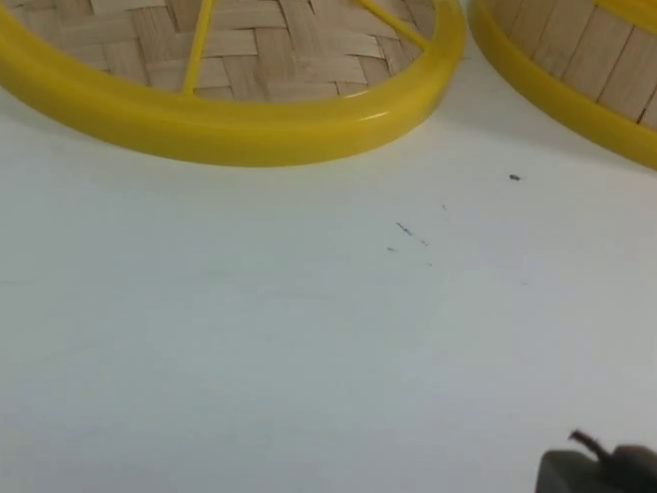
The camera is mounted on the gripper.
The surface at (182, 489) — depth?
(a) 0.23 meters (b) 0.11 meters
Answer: (a)
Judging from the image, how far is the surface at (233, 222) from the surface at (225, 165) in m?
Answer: 0.03 meters
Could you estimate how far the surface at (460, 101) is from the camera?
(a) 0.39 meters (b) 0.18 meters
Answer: (a)
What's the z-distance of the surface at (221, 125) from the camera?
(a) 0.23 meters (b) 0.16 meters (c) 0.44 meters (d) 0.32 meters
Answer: (d)
